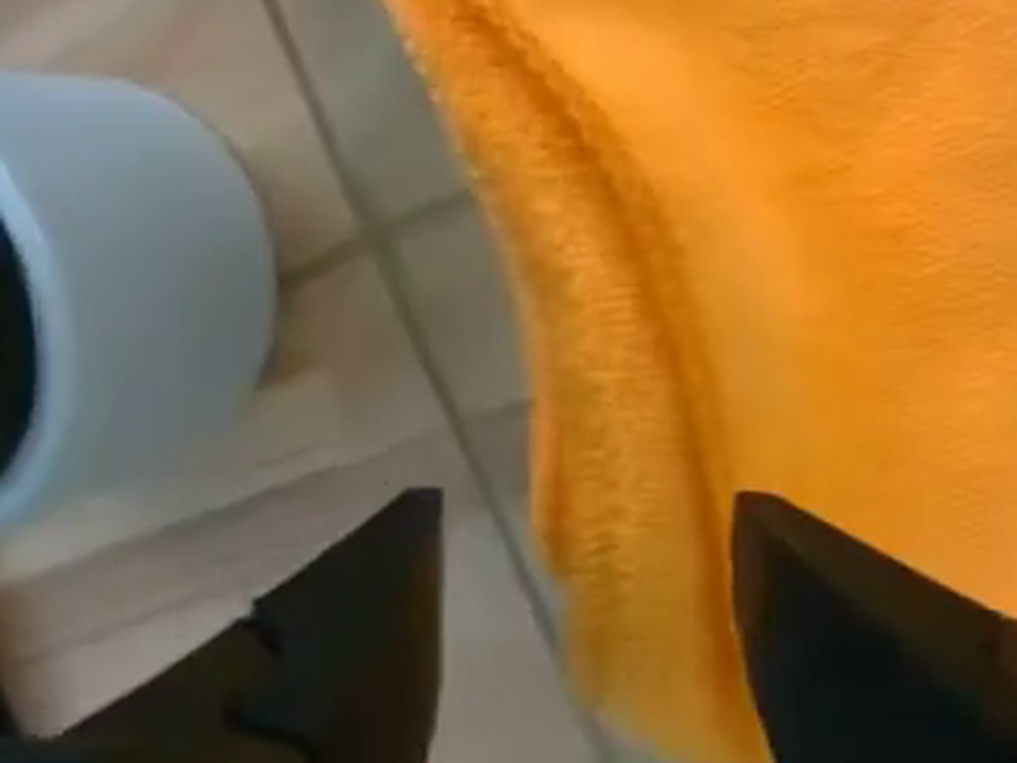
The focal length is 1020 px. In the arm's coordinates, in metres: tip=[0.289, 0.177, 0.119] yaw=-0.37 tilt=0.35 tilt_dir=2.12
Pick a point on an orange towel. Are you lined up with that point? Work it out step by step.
Orange towel: at (965, 79)
Going straight down, the gripper lands at: (632, 468)
Offset right in the image ≈ 0.047 m
Offset up in the image ≈ 0.057 m
Image right, in the arm's axes = (cos(yaw), sin(yaw)) = (cos(-0.37), sin(-0.37)) = (0.932, -0.362)
Image up, in the arm's axes = (-sin(yaw), cos(yaw)) = (0.362, 0.932)
Move = offset right × image right + offset up × image up = 0.047 × (0.932, -0.362) + 0.057 × (0.362, 0.932) = (0.064, 0.036) m
Goal = tip + move = (0.289, 0.177) + (0.064, 0.036) = (0.353, 0.213) m
Distance to move = √(0.064² + 0.036²) = 0.073 m
Lined up (within 0.02 m)? 0.073 ≥ 0.02, so no
